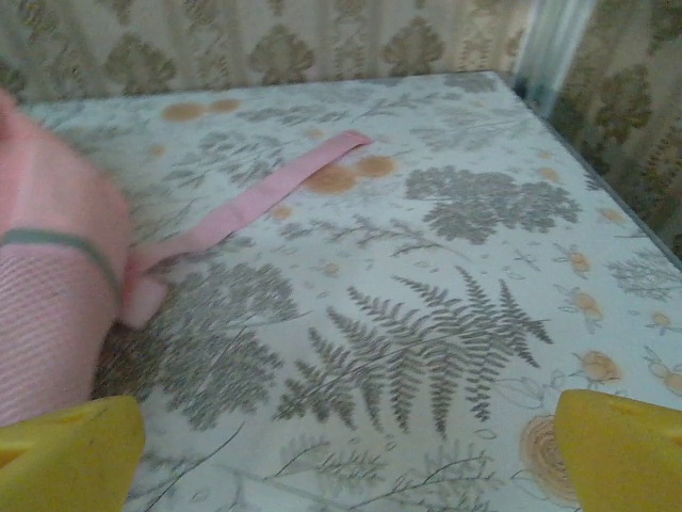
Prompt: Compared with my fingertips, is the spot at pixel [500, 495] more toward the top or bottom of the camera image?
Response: Bottom.

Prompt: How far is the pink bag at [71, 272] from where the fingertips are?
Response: Around 13.6 centimetres.

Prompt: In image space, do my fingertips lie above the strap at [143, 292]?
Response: No.

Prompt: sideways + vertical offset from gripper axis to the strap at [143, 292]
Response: Left by 11.2 centimetres, then down by 4.5 centimetres.

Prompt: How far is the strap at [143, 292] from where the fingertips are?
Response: Around 17.9 centimetres.

